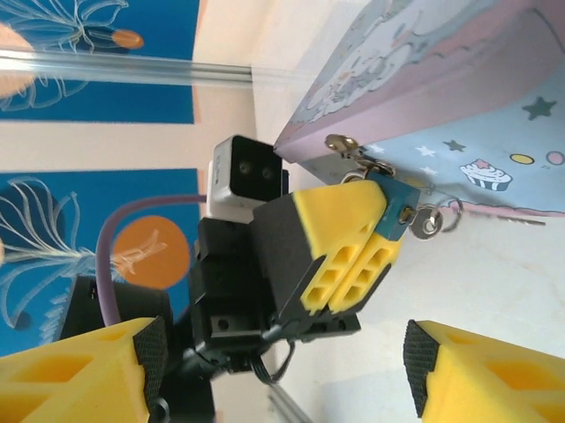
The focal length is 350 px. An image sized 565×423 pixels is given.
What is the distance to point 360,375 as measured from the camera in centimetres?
39.9

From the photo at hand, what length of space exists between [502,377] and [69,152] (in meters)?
0.845

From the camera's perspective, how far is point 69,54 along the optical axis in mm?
732

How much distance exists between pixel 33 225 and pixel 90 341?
772mm

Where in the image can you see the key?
(426, 226)

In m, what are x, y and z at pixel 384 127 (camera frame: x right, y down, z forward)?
(0.038, -0.031, 0.127)

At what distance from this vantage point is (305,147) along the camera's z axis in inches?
7.67

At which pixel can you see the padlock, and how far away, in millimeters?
(395, 204), 147 millimeters

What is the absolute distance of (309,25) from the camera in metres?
0.485

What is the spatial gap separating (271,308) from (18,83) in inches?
32.98

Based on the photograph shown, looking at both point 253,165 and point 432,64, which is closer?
point 432,64

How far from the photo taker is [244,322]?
0.174 meters

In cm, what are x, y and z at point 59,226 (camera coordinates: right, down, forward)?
(-45.6, 3.0, 71.0)

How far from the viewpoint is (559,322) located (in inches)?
7.51

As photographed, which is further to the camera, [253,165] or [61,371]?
[253,165]

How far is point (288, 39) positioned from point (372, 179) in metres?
0.491

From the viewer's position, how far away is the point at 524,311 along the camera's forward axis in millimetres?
209

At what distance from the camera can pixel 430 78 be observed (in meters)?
0.096

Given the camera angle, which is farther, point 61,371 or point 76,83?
point 76,83
